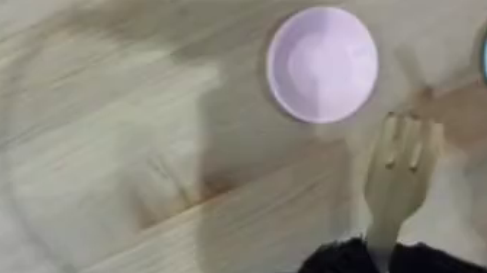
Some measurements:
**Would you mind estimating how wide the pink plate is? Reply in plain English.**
The pink plate is approximately 8.0 centimeters in width.

